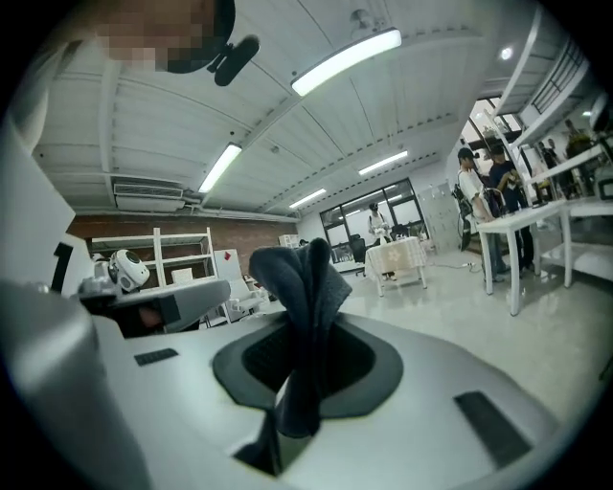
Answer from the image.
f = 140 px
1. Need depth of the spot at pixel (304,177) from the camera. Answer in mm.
Looks like 3532 mm.
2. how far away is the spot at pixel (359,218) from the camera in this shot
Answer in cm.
I'd say 469 cm.
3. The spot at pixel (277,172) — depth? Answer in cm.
Roughly 302 cm from the viewpoint.
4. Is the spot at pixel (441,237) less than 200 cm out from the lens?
No
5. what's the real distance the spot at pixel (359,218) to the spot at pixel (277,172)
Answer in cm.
Close to 302 cm.
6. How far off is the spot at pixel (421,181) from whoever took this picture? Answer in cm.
Roughly 354 cm from the viewpoint.
